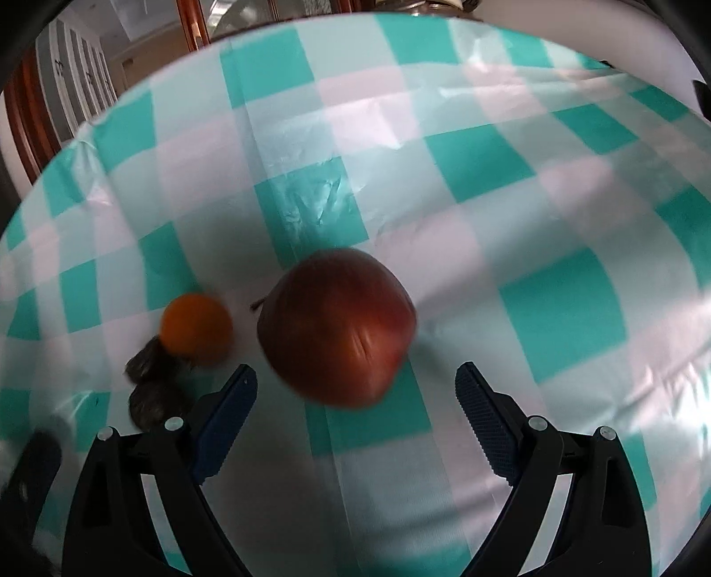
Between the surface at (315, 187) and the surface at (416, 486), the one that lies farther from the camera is the surface at (315, 187).
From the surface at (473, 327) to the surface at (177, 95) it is two hundred thirty-five millimetres.
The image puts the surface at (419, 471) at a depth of ninety-seven millimetres.
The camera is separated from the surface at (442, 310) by one hundred thirty-eight millimetres.
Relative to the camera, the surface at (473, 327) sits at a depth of one hundred twenty-seven millimetres.
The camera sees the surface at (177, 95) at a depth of one hundred seventeen millimetres.
